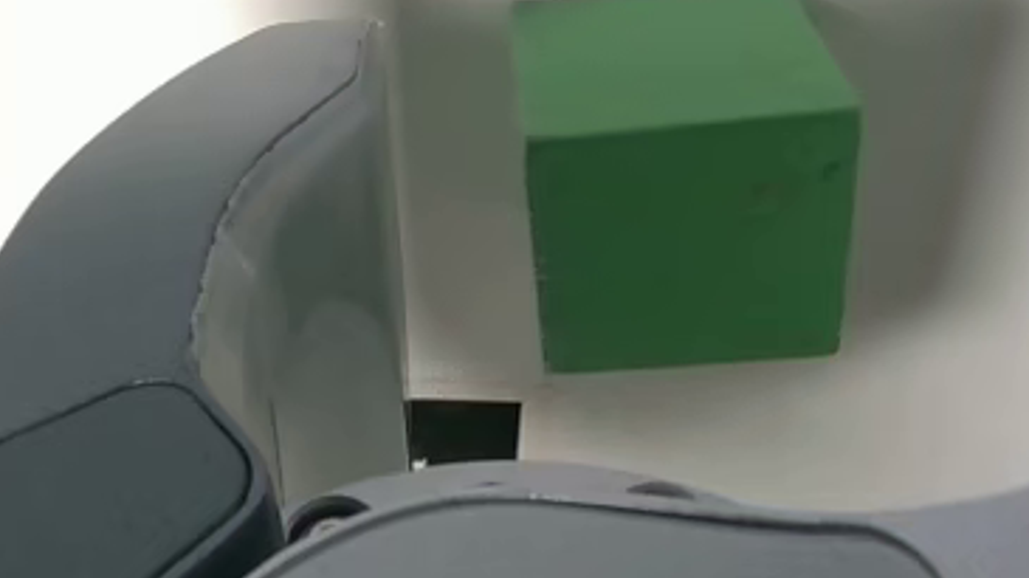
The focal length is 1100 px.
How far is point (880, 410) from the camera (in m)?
0.207
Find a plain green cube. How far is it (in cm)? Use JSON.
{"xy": [689, 105], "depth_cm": 13.3}
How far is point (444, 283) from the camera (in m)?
0.197
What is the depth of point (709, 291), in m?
0.143
